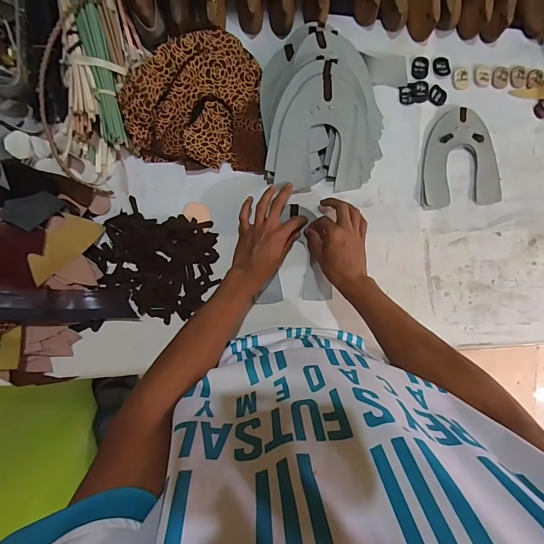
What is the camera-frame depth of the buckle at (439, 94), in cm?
60.1
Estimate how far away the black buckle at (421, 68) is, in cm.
59.5
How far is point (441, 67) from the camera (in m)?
0.597
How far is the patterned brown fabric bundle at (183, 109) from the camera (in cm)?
53.0
